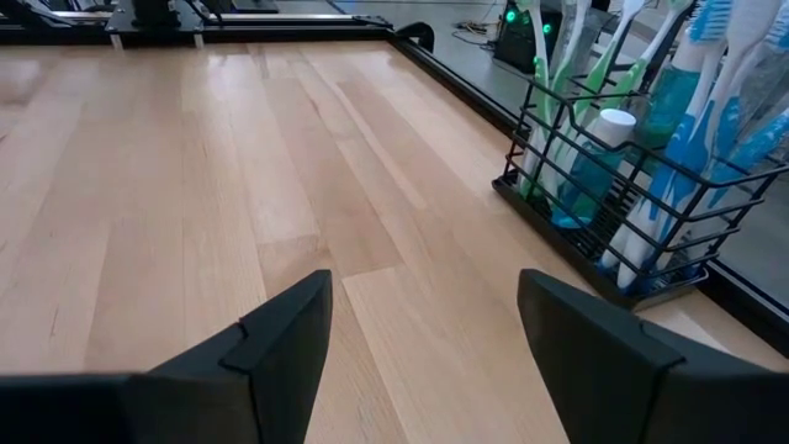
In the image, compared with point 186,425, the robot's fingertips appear higher.
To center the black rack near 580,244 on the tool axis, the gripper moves 12.7 centimetres right and 6.5 centimetres down.
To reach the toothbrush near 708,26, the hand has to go right.
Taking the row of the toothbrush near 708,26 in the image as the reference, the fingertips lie below it.
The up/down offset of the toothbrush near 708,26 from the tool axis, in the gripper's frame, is 7.6 centimetres up.
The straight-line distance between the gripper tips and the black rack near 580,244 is 22.4 centimetres.
